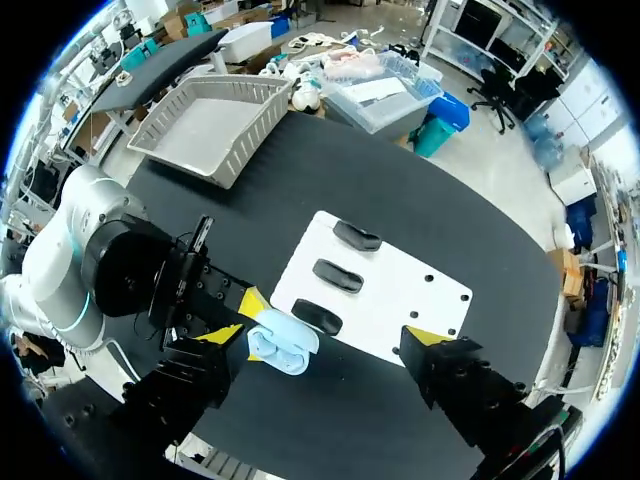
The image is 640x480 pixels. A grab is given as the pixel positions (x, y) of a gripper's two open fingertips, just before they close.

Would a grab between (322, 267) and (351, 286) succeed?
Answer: No

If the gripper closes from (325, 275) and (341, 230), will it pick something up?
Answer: No

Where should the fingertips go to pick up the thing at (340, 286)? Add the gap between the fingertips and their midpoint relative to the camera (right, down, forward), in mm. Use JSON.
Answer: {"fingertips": [[328, 292], [344, 261]], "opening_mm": 49, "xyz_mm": [17, 36, 292]}

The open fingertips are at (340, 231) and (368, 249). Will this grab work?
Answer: No

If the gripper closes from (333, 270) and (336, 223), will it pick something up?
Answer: No

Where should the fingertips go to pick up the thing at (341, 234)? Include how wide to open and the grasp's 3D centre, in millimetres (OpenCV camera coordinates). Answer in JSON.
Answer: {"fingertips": [[347, 254], [361, 225]], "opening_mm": 49, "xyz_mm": [44, -16, 303]}

